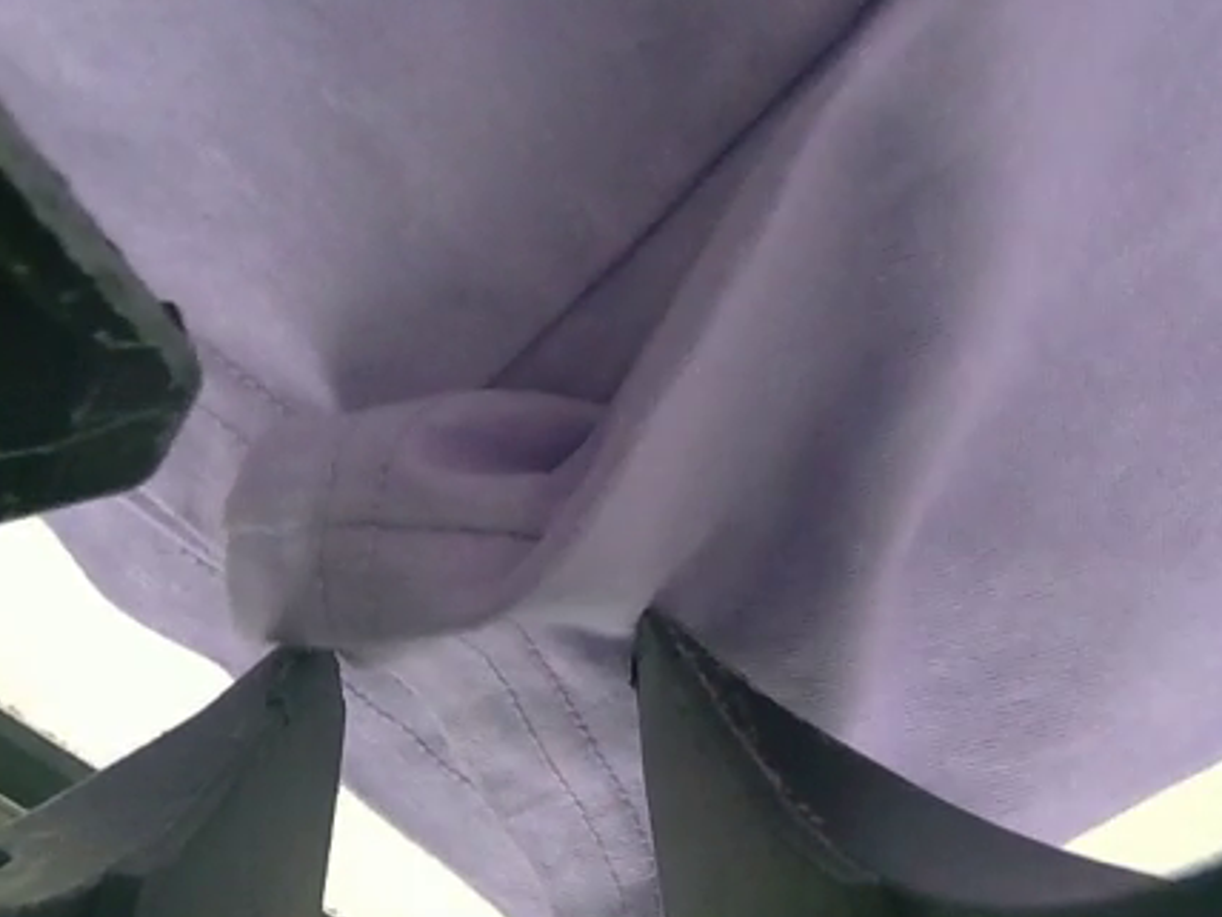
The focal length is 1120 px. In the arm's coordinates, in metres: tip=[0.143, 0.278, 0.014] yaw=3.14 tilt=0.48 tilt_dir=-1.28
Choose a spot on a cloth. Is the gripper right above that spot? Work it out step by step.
Cloth: at (832, 238)
Where the gripper would land: (485, 647)
Offset right in the picture ≈ 0.041 m
Offset up in the picture ≈ 0.054 m
Picture right, in the arm's axes = (cos(yaw), sin(yaw)) = (cos(3.14), sin(3.14)) = (-1.000, 0.002)
Picture up, in the arm's axes = (-sin(yaw), cos(yaw)) = (-0.002, -1.000)
Move = offset right · picture right + offset up · picture up = 0.041 · (-1.000, 0.002) + 0.054 · (-0.002, -1.000) = (-0.041, -0.054) m
New position = tip + move = (0.143, 0.278) + (-0.041, -0.054) = (0.102, 0.224) m
Length of the move = √((-0.041)² + (-0.054)²) = 0.068 m
Lined up (within 0.02 m)? 0.068 ≥ 0.02, so no
